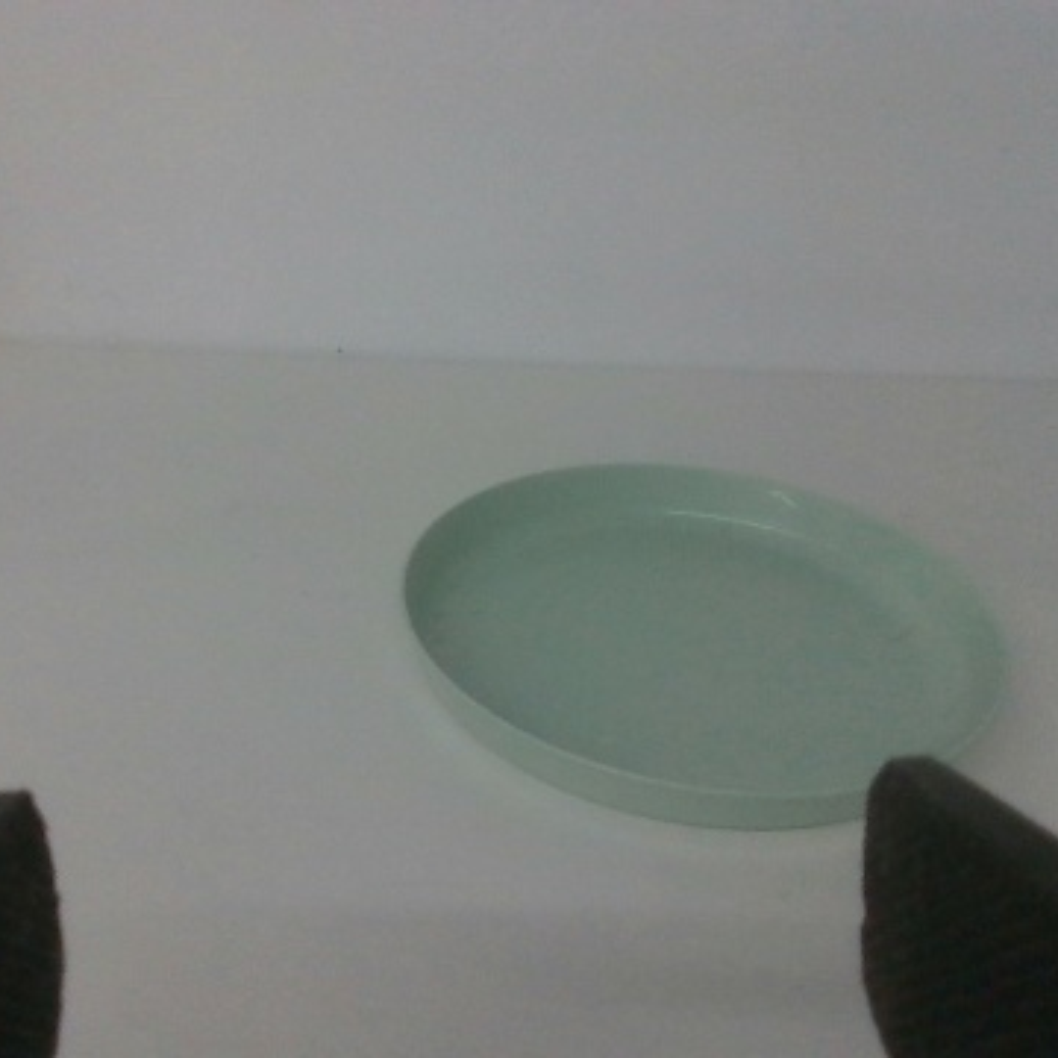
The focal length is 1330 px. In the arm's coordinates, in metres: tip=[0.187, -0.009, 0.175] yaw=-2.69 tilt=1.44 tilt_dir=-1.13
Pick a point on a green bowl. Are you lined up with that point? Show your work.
Green bowl: pixel (697, 633)
Where the gripper would land, going straight down: below the picture
Error right in the picture ≈ 0.092 m
Error up in the picture ≈ 0.272 m
Picture right, in the arm's axes = (cos(yaw), sin(yaw)) = (cos(-2.69), sin(-2.69)) = (-0.900, -0.436)
Picture up, in the arm's axes = (-sin(yaw), cos(yaw)) = (0.436, -0.900)
Move = error right * picture right + error up * picture up = 0.092 * (-0.900, -0.436) + 0.272 * (0.436, -0.900) = (0.036, -0.285) m
New position = tip + move = (0.187, -0.009) + (0.036, -0.285) = (0.223, -0.294) m
Length of the move = sqrt(0.036^2 + (-0.285)^2) = 0.287 m
Lined up (within 0.02 m)? 0.287 >= 0.02, so no
